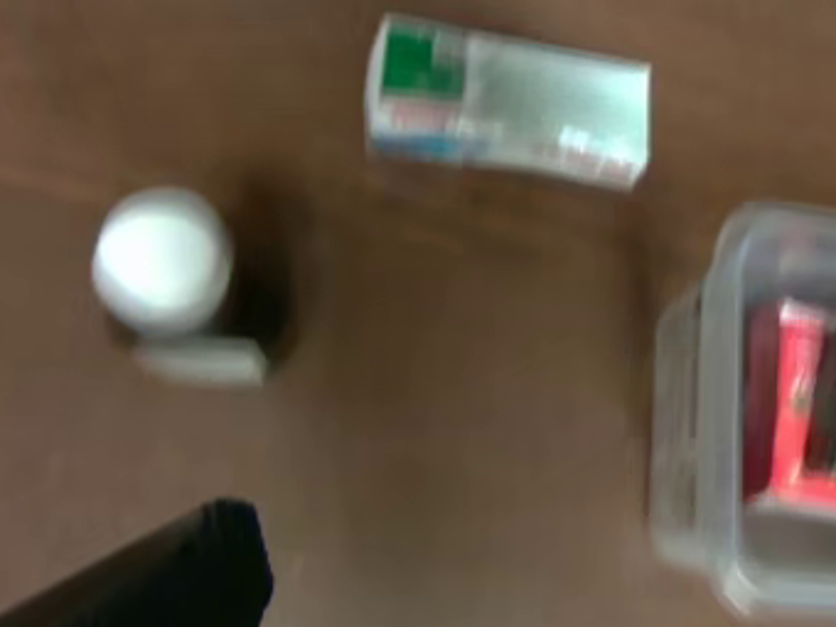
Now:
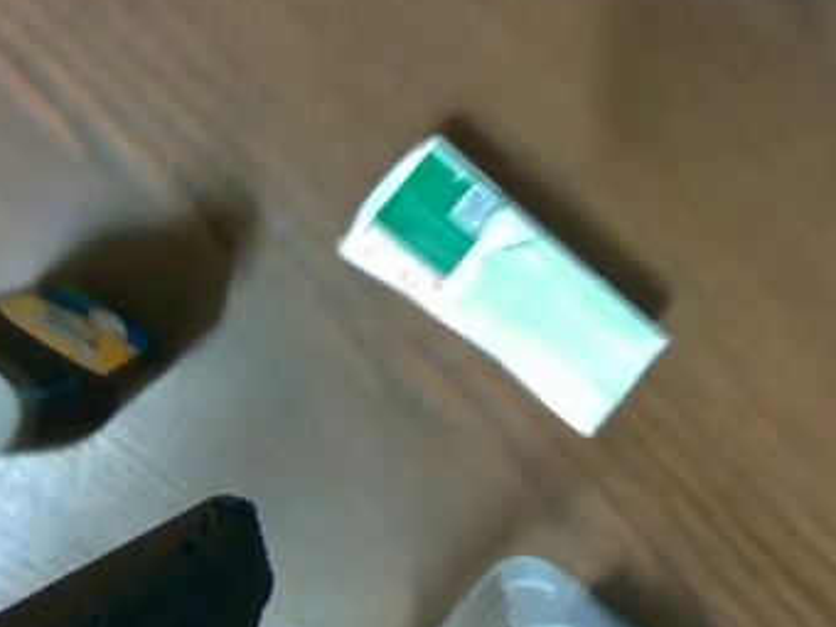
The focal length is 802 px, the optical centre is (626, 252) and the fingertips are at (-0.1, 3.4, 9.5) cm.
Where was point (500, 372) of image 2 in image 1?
[549, 181]
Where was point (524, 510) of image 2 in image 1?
[644, 272]
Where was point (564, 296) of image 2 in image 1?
[553, 68]
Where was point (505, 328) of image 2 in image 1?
[530, 119]
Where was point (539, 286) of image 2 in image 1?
[531, 70]
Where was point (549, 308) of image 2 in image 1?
[550, 83]
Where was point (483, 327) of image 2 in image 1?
[514, 133]
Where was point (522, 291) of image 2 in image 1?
[522, 79]
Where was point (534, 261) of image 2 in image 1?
[515, 56]
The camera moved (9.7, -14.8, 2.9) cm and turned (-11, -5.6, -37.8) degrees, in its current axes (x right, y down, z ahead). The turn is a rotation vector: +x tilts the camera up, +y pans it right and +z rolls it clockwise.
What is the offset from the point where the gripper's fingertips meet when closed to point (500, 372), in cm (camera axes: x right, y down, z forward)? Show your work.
In image 1: (549, 181)
Lens distortion: small
Corrected for the turn = (549, 181) rotated by (11, 5.6, 37.8) degrees = (733, 24)
Parallax in y = 24 - 372 = -348 px
Pixels from centre = 24 - 252 = -228 px
Depth = (focal length * move down - pixels from centre * move ahead) / parallax = (802 * (-14.8) - (-228) * 2.9) / (-348) = (-11869.6 - (-661.2)) / (-348) = -11208.4 / (-348) = 32.2 cm
Right of the camera = (x - centre x) * depth / focal length = (500 - 626) * 32.2 / 802 = -5.1 cm
Down from the camera = (y - centre y) * depth / focal length = (372 - 252) * 32.2 / 802 = 4.8 cm
Offset = (right, down, depth) - fingertips = (-5.1, 4.8, 32.2) - (-0.1, 3.4, 9.5) = (-5.0, 1.4, 22.7) cm
Between the fingers? no
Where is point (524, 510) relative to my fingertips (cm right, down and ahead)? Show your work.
In image 1: (644, 272)
Lens distortion: small
Corrected for the turn = (644, 272) rotated by (11, 5.6, 37.8) degrees = (751, 160)
Parallax in y = 160 - 510 = -350 px
Pixels from centre = 160 - 252 = -92 px
Depth = (focal length * move down - pixels from centre * move ahead) / parallax = (802 * (-14.8) - (-92) * 2.9) / (-350) = (-11869.6 - (-266.8)) / (-350) = -11602.8 / (-350) = 33.2 cm
Right of the camera = (x - centre x) * depth / focal length = (524 - 626) * 33.2 / 802 = -4.2 cm
Down from the camera = (y - centre y) * depth / focal length = (510 - 252) * 33.2 / 802 = 10.7 cm
Offset = (right, down, depth) - fingertips = (-4.2, 10.7, 33.2) - (-0.1, 3.4, 9.5) = (-4.1, 7.3, 23.7) cm
Between the fingers? no
